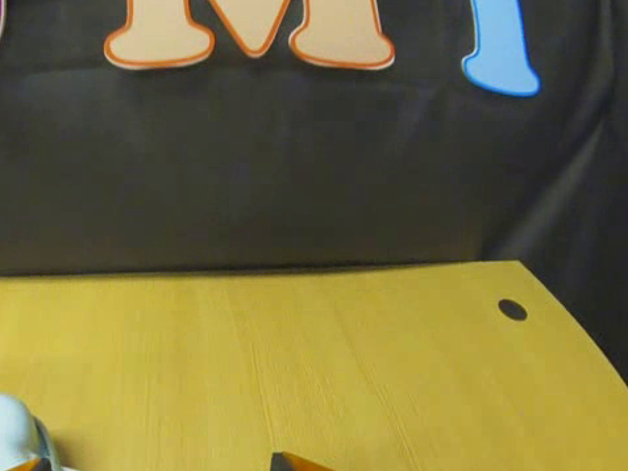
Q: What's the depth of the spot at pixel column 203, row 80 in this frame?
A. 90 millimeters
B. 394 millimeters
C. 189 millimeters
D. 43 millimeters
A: B
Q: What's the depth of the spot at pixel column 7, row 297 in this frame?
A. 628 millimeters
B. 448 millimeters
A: B
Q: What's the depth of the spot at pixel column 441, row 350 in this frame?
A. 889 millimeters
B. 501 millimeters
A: B
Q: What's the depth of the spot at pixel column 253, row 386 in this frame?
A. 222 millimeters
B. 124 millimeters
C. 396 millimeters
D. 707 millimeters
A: C
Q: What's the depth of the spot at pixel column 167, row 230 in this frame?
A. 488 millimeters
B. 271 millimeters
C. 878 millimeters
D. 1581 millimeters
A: A
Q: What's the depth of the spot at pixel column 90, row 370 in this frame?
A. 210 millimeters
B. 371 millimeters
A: B
